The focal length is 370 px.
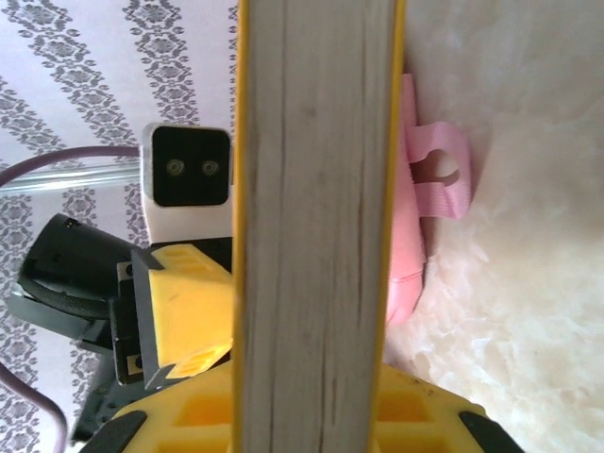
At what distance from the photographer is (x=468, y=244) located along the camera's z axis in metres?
0.239

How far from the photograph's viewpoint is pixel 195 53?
1.823 ft

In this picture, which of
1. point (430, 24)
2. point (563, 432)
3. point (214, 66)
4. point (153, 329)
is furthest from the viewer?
point (214, 66)

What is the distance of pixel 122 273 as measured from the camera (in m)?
0.185

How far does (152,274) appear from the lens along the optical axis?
130 mm

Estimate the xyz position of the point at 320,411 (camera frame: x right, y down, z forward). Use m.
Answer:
(0.003, 0.026, 0.054)

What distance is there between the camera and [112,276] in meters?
0.237

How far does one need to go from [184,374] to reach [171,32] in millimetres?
511

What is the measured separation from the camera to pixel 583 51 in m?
0.150

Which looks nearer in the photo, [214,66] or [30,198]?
[214,66]

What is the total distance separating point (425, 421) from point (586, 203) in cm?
14.5

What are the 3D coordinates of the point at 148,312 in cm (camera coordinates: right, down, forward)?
(-5.6, 3.0, 13.6)

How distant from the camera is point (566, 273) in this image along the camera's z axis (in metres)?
0.171

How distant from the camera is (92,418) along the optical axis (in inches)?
9.83

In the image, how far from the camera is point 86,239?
238 mm

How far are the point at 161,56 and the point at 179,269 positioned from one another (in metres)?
0.520

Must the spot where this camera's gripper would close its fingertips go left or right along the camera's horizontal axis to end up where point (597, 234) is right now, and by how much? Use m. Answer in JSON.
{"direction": "right", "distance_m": 0.124}

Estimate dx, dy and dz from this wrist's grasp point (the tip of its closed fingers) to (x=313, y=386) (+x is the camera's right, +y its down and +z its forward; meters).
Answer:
(0.001, -0.013, -0.039)

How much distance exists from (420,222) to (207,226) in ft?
0.567

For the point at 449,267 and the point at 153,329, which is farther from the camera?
the point at 449,267

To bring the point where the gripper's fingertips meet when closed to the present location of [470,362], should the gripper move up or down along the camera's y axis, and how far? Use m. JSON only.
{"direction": "down", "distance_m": 0.056}

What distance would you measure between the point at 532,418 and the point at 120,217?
2.888 feet

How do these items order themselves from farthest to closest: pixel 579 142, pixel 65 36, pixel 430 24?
pixel 65 36 > pixel 430 24 > pixel 579 142

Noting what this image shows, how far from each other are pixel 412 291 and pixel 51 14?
52.4cm

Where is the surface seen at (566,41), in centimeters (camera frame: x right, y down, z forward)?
(11.2, -8.0, 15.6)

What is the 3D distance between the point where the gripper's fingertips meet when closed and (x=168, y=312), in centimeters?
5.8
